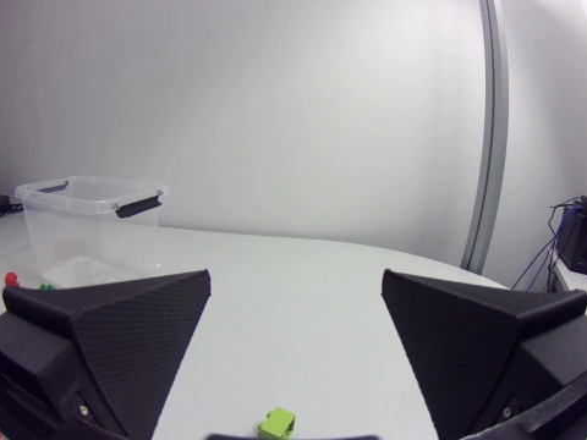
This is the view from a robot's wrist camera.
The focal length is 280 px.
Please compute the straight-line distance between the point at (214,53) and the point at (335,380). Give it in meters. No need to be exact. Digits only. 0.83
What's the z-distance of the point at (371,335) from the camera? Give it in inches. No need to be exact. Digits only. 15
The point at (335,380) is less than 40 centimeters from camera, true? Yep
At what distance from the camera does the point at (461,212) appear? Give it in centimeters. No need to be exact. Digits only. 85
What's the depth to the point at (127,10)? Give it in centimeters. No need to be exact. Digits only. 61
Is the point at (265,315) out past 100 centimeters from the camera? Nope
